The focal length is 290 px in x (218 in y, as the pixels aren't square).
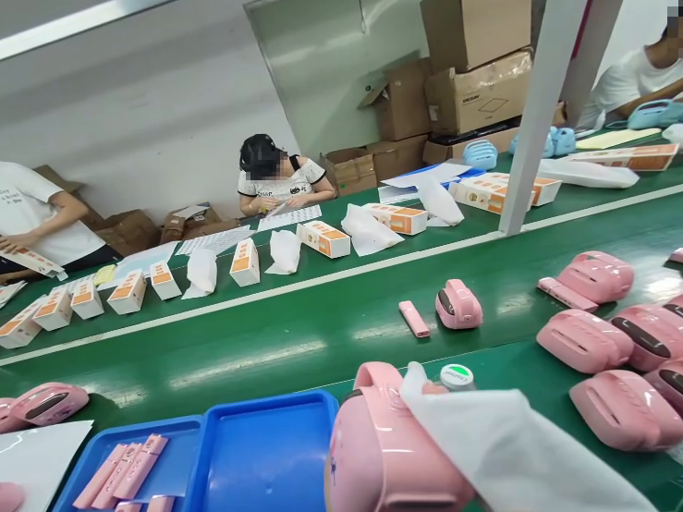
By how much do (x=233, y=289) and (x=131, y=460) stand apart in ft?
2.077

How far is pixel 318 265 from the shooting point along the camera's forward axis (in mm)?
1001

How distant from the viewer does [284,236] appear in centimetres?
108.0

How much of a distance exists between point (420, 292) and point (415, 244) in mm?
299

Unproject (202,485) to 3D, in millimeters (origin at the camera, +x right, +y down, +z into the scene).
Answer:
(-223, 493, 383)

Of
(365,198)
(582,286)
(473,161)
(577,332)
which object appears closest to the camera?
(577,332)

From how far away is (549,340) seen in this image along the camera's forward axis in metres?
0.518

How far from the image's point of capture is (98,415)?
57.1 centimetres

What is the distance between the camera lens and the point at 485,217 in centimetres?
109.6

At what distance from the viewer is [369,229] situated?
1.046 metres

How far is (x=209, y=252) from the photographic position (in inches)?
43.44

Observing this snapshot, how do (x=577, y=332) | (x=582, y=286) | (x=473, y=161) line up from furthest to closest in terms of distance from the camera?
(x=473, y=161) > (x=582, y=286) > (x=577, y=332)

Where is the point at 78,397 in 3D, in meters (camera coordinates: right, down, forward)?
(-0.650, 0.458, 0.590)

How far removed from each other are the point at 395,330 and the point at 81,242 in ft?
5.771

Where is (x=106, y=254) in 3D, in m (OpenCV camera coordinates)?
(-1.331, -0.014, 1.520)

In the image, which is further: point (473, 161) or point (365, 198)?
point (365, 198)

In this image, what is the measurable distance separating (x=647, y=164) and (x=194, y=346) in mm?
1566

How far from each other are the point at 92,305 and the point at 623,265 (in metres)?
1.497

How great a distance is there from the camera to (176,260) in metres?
1.243

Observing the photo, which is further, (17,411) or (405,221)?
(405,221)

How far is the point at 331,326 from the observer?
0.685m

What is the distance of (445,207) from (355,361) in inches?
29.45
